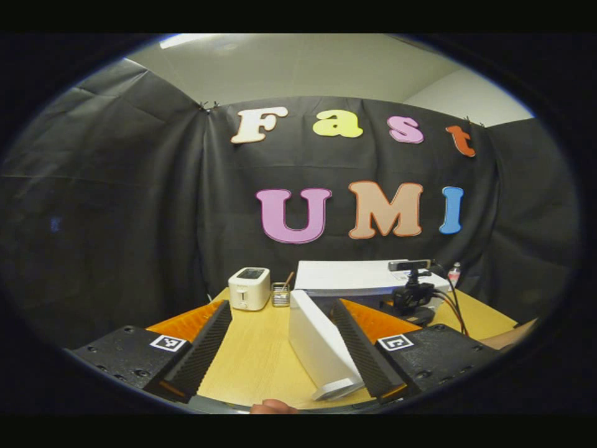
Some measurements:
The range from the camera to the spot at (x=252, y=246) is 0.860 m.
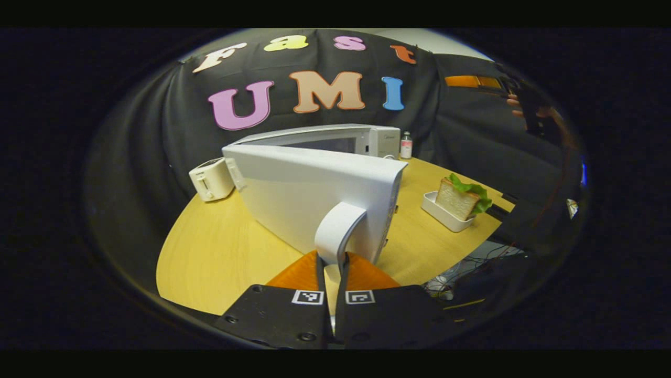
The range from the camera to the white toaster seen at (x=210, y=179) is 0.479 m.
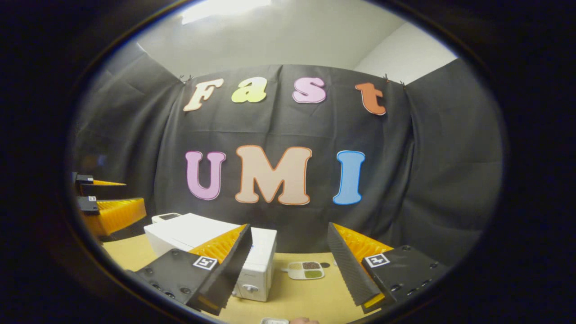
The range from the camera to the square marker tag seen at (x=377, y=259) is 0.058 m.
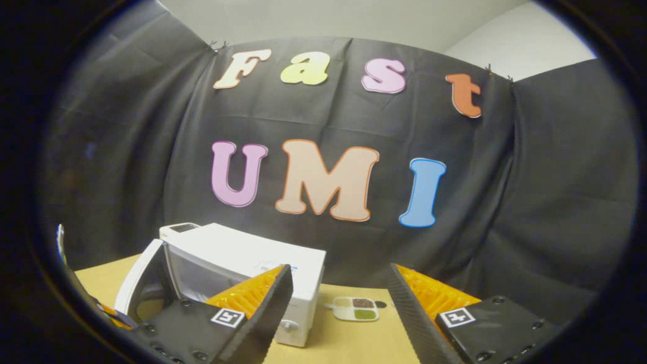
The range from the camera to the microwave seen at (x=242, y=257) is 0.467 m.
